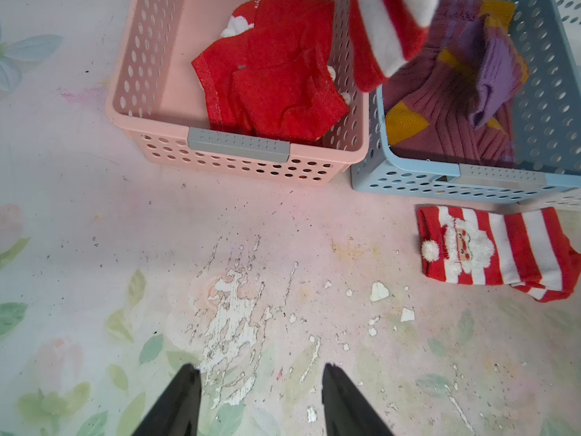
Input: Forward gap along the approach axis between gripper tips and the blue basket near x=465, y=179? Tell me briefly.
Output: It's 15.0 cm.
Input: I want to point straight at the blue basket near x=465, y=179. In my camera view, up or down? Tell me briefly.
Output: The answer is up.
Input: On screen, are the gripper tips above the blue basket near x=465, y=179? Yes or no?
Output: No.
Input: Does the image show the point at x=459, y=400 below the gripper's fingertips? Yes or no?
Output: Yes.
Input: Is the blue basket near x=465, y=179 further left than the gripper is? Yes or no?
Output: No.
